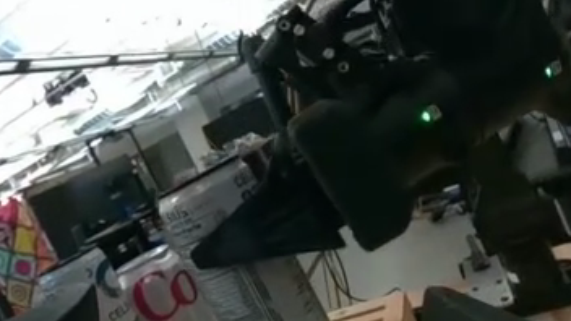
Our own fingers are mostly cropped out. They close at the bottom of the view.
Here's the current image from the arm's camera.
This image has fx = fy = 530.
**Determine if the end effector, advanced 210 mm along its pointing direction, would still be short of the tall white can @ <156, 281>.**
Yes

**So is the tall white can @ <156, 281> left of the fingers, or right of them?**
Left

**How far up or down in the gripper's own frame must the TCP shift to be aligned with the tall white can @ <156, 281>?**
Down by 152 mm

